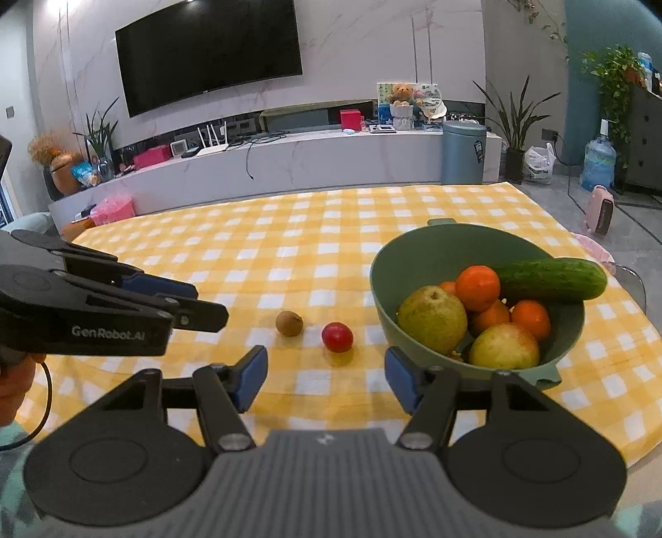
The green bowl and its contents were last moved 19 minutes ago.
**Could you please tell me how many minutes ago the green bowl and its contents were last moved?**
They were last moved 19 minutes ago.

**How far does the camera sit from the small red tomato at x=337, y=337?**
0.29 meters

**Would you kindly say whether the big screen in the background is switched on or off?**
The screen appears to be switched off.

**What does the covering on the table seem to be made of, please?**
Woven fabric

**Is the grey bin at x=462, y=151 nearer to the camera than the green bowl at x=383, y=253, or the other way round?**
the green bowl

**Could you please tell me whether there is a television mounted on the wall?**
Yes, there is a television on the wall.

